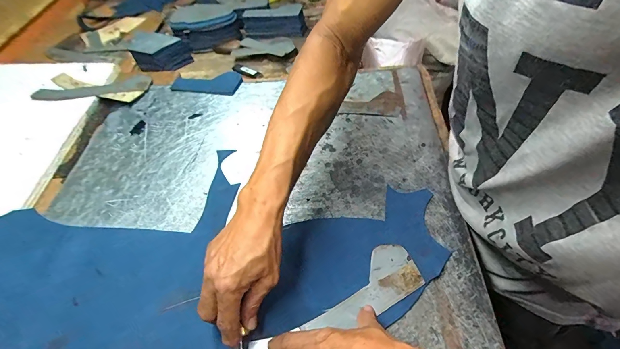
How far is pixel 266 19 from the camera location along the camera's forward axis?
0.756m

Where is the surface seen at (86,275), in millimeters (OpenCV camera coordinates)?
(-303, 137, 407)

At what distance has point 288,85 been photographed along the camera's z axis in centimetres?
35.8

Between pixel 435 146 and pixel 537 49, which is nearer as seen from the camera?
pixel 537 49

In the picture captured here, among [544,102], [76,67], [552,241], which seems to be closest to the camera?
[544,102]

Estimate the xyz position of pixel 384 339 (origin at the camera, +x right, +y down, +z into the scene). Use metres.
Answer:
(0.060, 0.132, 0.240)

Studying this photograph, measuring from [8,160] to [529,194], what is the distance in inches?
30.42

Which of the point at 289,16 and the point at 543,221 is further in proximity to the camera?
the point at 289,16

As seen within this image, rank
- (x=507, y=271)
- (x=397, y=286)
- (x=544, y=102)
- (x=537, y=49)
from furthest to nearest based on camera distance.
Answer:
(x=507, y=271) → (x=397, y=286) → (x=544, y=102) → (x=537, y=49)

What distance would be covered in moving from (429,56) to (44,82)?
111.6 cm

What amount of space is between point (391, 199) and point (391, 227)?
45 millimetres

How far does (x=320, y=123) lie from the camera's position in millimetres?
358

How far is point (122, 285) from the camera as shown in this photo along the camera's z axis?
39.7 centimetres

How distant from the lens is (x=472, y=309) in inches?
13.57

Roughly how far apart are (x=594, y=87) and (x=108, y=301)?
0.528 m

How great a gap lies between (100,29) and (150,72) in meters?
0.338

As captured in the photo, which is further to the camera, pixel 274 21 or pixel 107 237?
pixel 274 21

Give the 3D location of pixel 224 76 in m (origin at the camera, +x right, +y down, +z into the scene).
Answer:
(-0.189, -0.216, 0.663)

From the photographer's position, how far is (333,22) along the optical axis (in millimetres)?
331

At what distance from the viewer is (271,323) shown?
34.7 cm

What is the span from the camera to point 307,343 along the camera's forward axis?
0.283 metres

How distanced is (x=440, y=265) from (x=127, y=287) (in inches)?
15.93

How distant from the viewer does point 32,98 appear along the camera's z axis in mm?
611
